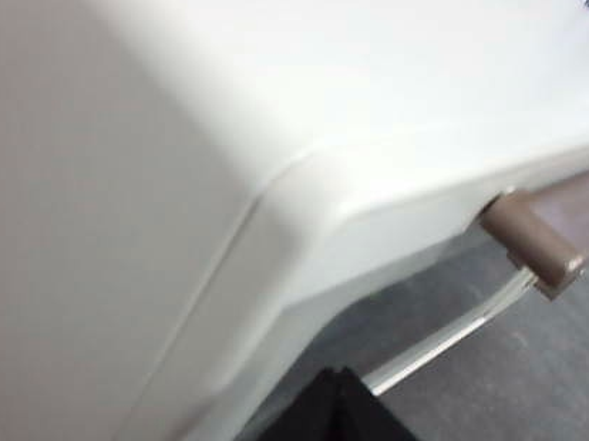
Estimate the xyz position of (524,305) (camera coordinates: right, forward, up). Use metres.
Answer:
(0.188, 0.517, -0.069)

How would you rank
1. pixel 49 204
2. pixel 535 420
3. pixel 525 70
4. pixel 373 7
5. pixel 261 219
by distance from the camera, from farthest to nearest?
pixel 535 420
pixel 525 70
pixel 373 7
pixel 49 204
pixel 261 219

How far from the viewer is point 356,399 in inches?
4.35

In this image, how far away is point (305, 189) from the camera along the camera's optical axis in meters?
0.104

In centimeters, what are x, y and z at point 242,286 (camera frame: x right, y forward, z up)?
(-0.9, 11.3, -1.2)

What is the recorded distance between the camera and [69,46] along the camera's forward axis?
0.424 feet

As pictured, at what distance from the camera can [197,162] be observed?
11.3 cm

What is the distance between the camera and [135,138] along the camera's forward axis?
122 millimetres

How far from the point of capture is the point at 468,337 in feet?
1.464

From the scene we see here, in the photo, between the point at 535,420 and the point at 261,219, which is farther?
the point at 535,420

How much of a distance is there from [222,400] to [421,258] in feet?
0.207

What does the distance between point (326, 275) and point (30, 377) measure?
9.7 centimetres

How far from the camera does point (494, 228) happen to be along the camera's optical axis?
168 mm

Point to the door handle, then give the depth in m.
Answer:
[575, 219], 0.175 m

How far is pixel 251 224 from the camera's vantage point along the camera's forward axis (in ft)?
0.352

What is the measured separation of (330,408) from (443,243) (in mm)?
72

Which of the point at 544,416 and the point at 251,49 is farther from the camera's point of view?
the point at 544,416

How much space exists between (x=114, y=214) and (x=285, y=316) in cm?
4.1
